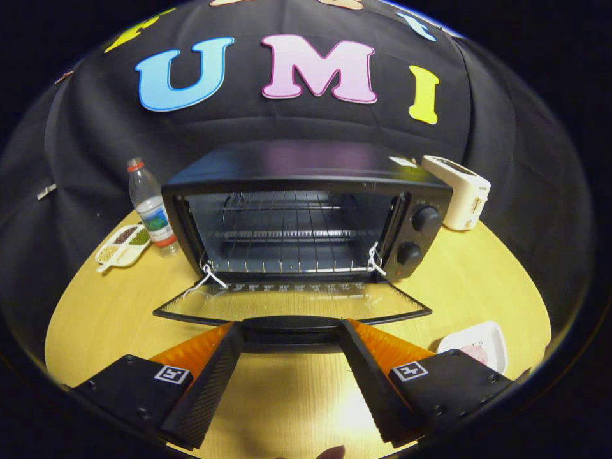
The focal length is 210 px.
The point at (301, 95) has a depth from the camera of 516 millimeters.
The camera is separated from the point at (152, 171) by 575 millimeters.
The point at (324, 297) appears at a camera distance of 296 millimeters.
Along the depth axis, the point at (452, 275) lies beyond the point at (268, 375) by 146 millimeters.
Comparing the point at (401, 152) and the point at (371, 109), the smaller distance from the camera belongs to the point at (371, 109).
The direct distance between the point at (401, 152) and the point at (371, 109) works out to 231 millimeters.
